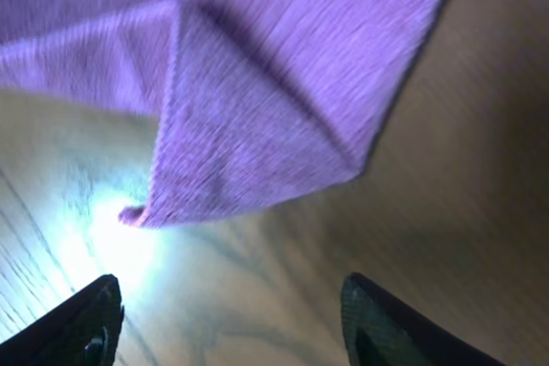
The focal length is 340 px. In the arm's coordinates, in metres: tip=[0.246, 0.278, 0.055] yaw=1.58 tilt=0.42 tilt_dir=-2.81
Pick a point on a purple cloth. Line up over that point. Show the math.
Purple cloth: at (265, 67)
Going straight down, the gripper lands at: (246, 245)
Offset right in the picture ≈ 0.009 m
Offset up in the picture ≈ 0.081 m
Picture right, in the arm's axes = (cos(yaw), sin(yaw)) = (cos(1.58), sin(1.58)) = (-0.009, 1.000)
Picture up, in the arm's axes = (-sin(yaw), cos(yaw)) = (-1.000, -0.009)
Move = offset right × picture right + offset up × picture up = 0.009 × (-0.009, 1.000) + 0.081 × (-1.000, -0.009) = (-0.081, 0.008) m
Goal = tip + move = (0.246, 0.278) + (-0.081, 0.008) = (0.165, 0.286) m
Length of the move = √((-0.081)² + 0.008²) = 0.081 m
Already lined up (within 0.02 m)? 0.081 ≥ 0.02, so no
